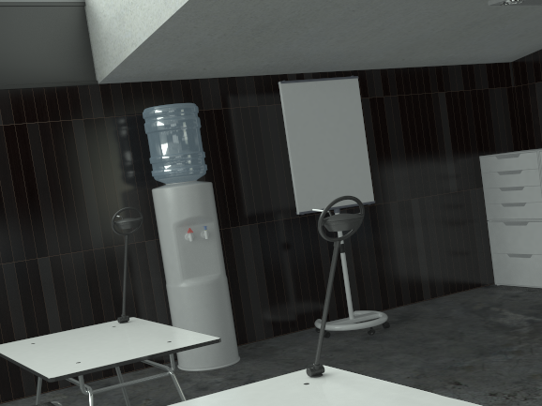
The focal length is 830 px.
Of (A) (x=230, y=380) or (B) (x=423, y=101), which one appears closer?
(A) (x=230, y=380)

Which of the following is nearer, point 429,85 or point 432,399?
point 432,399

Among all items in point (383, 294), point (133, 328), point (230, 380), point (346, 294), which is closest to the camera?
point (133, 328)

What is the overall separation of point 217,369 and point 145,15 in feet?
7.62

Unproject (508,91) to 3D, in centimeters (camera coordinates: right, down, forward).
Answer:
(218, -102, 774)

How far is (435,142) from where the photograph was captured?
723 cm

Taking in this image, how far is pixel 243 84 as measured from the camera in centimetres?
624

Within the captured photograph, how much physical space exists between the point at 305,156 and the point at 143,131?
3.84 ft

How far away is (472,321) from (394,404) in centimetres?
414

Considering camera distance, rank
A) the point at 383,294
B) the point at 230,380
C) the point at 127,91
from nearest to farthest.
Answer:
the point at 230,380, the point at 127,91, the point at 383,294

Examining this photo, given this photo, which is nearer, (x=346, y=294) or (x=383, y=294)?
(x=346, y=294)

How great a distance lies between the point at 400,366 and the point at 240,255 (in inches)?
63.9

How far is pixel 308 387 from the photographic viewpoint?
7.86 ft

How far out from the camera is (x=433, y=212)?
23.6 feet

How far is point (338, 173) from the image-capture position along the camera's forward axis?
6.17m

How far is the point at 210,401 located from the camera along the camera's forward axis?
2.36 metres

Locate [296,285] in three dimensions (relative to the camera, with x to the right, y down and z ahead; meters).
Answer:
(0.20, 0.64, 6.43)

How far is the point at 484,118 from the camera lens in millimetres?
7561

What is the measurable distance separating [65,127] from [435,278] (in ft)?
11.3

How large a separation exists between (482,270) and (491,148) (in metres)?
1.11

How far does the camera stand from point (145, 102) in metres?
5.81

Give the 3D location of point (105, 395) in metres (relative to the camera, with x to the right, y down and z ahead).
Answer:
(-1.04, 1.21, 5.16)

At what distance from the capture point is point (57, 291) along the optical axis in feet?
17.8
